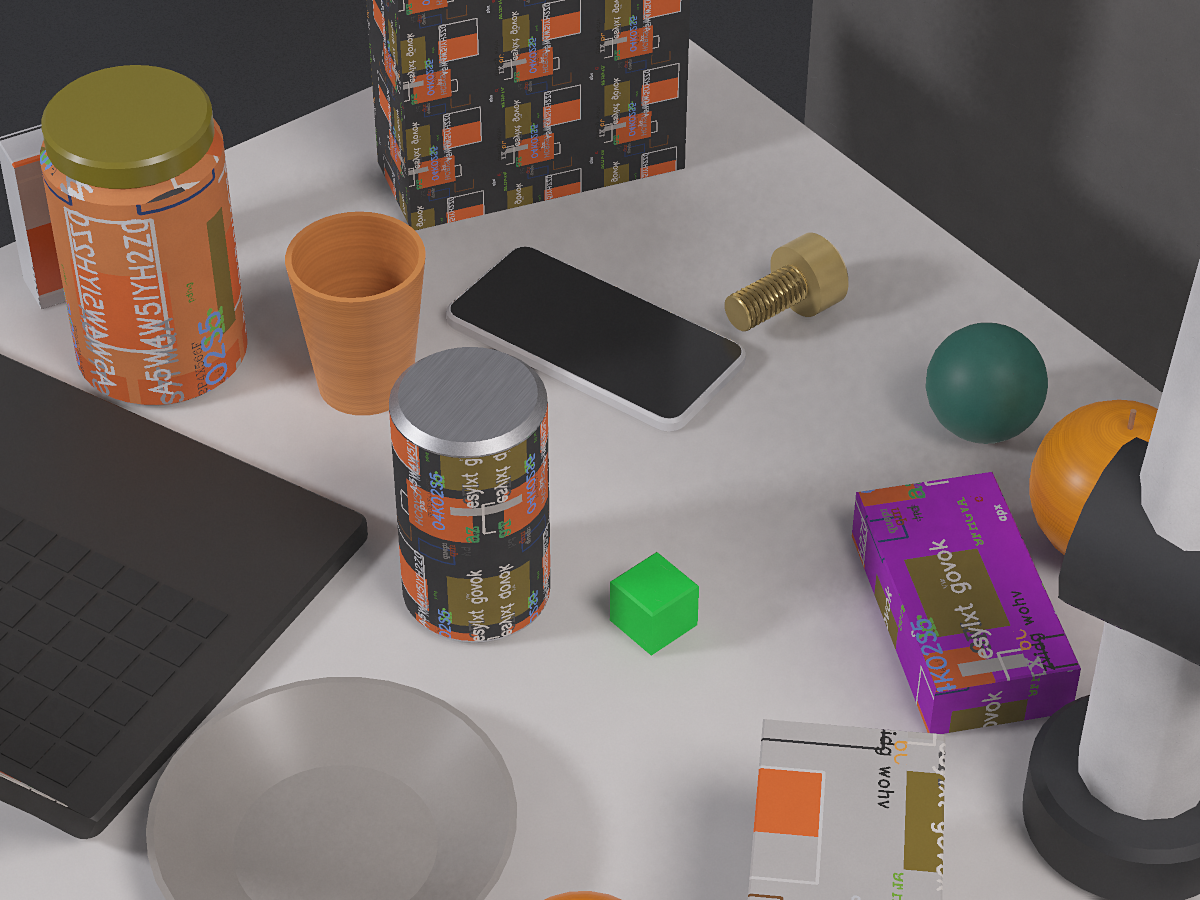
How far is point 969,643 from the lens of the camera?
1.120 m

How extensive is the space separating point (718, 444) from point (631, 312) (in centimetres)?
9.4

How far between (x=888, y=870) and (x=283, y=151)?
1.964ft

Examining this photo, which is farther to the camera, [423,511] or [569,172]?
[569,172]

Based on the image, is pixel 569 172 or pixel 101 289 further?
pixel 569 172

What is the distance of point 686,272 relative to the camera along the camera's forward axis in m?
1.338

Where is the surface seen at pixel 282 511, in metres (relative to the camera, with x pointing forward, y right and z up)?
(1.200, -0.144, -0.028)

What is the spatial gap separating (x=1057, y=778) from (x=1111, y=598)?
123 millimetres

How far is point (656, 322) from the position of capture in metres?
1.299

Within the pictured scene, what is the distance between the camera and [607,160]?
4.511 feet

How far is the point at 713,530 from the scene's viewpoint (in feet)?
3.965

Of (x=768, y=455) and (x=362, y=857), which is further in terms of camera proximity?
(x=768, y=455)

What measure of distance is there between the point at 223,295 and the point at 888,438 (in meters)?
0.321

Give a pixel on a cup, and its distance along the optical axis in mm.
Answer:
(361, 328), 1214 mm

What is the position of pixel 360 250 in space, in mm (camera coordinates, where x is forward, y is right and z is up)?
(1255, -114, 95)

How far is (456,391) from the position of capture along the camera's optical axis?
1.096 m

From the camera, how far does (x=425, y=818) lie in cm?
108.5

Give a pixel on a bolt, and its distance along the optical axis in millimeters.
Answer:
(792, 283), 1294 millimeters

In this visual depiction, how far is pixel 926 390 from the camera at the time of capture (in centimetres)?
123.9
